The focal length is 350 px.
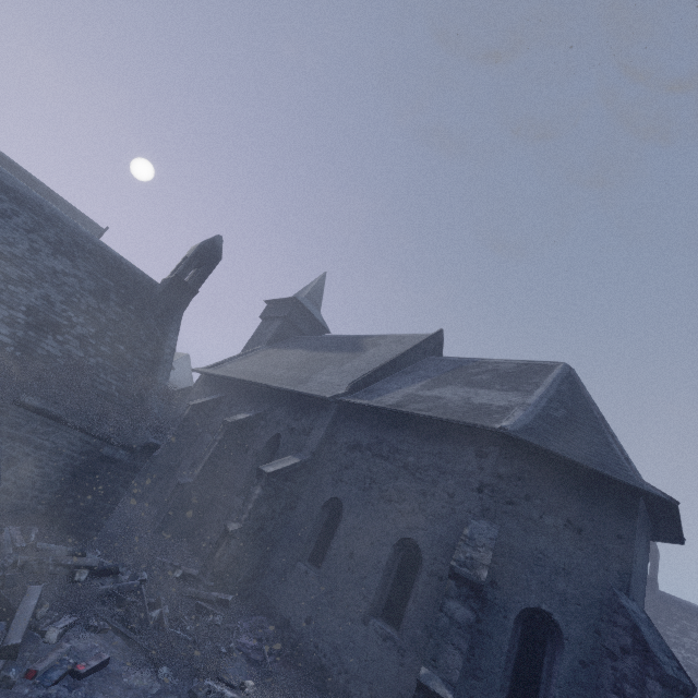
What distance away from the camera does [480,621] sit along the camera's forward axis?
24.2ft

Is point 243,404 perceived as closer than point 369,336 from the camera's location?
Yes

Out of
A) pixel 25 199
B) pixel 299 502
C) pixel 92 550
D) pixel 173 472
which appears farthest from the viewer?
pixel 173 472

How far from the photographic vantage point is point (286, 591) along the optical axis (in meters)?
10.2

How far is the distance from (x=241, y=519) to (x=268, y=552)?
1472 millimetres

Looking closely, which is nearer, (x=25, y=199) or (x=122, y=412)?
(x=122, y=412)

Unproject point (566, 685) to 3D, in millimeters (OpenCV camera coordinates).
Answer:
(4318, 6677, 6926)

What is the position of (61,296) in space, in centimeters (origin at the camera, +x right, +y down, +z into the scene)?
(-963, -177, 1170)

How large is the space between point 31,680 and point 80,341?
29.0ft

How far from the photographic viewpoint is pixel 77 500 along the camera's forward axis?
944 cm

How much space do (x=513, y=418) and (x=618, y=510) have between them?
2.99m

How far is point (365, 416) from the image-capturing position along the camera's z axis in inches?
483

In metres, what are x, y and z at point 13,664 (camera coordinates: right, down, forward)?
(-4.93, 4.64, 5.13)

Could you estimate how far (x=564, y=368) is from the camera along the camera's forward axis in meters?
12.3

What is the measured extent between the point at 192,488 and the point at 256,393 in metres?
4.97

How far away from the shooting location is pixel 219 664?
7.12 meters

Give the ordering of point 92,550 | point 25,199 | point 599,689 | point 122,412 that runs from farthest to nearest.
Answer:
point 25,199, point 122,412, point 92,550, point 599,689

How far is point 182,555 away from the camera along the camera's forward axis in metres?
11.8

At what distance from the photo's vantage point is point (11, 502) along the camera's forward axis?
28.9 feet

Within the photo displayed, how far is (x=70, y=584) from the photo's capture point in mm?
7430

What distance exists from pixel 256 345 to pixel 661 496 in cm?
2333

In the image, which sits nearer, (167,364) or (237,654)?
(237,654)

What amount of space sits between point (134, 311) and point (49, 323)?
3.59 m
